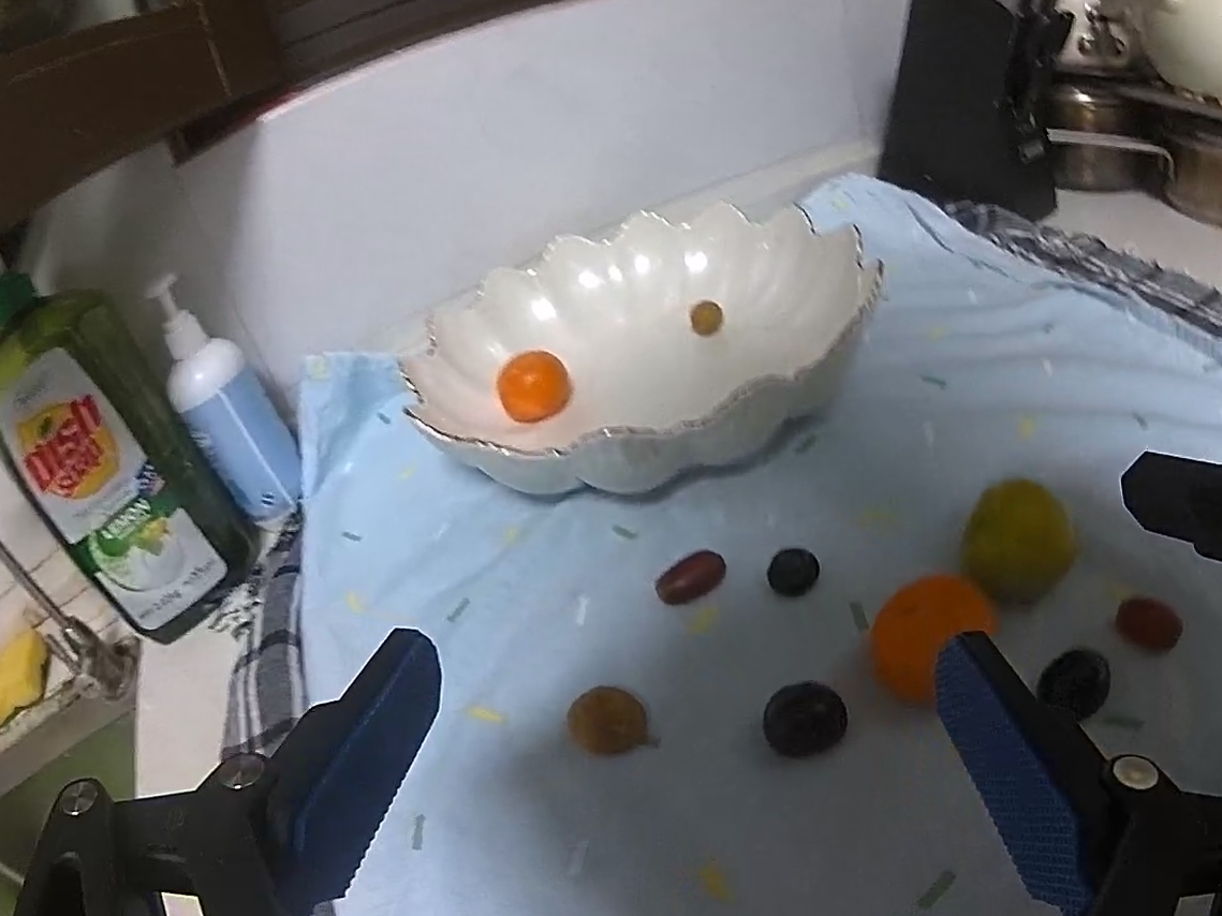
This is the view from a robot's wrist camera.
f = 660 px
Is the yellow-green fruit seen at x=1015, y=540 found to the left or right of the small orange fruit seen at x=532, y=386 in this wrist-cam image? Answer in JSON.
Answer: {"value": "right"}
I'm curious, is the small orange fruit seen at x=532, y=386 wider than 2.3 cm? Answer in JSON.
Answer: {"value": true}
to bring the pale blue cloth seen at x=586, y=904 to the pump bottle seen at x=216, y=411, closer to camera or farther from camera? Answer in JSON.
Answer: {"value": "farther"}
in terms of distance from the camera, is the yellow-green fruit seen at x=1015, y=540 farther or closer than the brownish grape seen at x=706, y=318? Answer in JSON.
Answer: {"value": "closer"}
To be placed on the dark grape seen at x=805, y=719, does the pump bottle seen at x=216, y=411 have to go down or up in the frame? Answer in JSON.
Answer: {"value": "down"}
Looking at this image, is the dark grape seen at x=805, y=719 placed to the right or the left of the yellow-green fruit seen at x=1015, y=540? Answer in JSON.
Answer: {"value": "left"}
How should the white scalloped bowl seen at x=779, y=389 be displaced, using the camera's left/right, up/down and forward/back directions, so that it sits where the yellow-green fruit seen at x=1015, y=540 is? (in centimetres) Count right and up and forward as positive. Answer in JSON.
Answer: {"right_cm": 8.1, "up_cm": -5.9, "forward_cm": -5.8}
